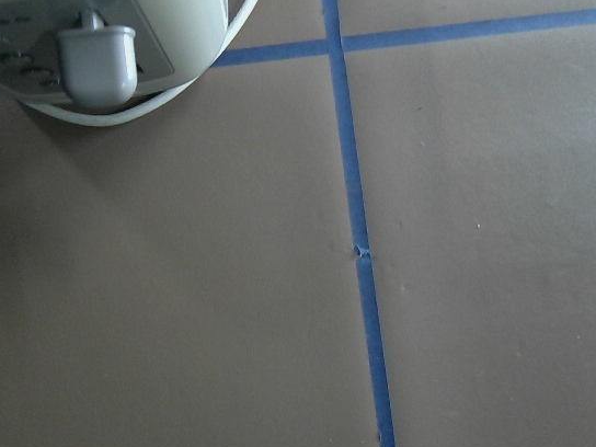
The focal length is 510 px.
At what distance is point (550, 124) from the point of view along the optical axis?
33.3 cm

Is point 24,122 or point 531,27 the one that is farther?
point 531,27

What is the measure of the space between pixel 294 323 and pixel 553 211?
0.181m

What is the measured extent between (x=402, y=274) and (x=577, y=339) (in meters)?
0.122

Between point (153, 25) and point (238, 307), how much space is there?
175mm

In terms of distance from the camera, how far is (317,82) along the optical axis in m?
0.321

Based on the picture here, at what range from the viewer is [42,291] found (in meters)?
0.307

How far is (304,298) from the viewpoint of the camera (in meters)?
0.320

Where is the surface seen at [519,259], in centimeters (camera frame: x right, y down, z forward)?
(14.2, 2.3, 33.1)

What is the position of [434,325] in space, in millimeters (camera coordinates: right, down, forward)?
(86, 65, 326)

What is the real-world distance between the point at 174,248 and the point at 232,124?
85 millimetres

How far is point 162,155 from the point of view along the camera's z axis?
313 mm

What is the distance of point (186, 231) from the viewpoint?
1.031 ft

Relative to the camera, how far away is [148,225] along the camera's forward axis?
0.312m

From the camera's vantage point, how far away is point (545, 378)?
1.088 feet

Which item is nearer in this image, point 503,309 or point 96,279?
point 96,279

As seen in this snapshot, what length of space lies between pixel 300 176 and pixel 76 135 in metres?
0.141

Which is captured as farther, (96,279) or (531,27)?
(531,27)

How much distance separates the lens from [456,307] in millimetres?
327

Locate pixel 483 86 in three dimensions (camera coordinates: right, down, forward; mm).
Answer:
(118, -88, 329)

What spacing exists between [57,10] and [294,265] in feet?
0.640
